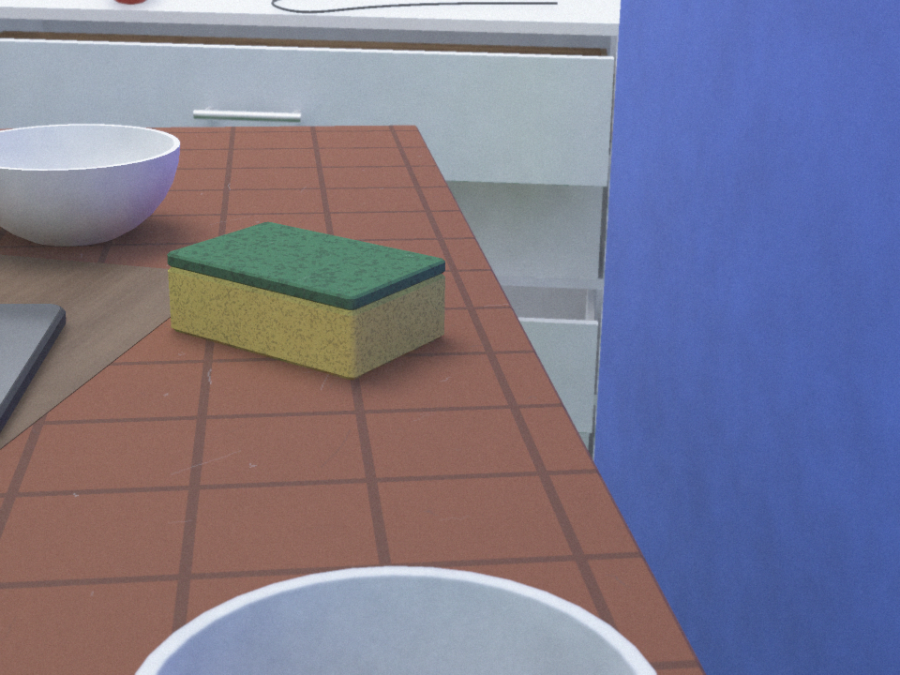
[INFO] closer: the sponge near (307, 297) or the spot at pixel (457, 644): the spot at pixel (457, 644)
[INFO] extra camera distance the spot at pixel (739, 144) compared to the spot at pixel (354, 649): 54 cm
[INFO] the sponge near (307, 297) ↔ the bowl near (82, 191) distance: 19 cm
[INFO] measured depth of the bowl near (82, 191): 69 cm
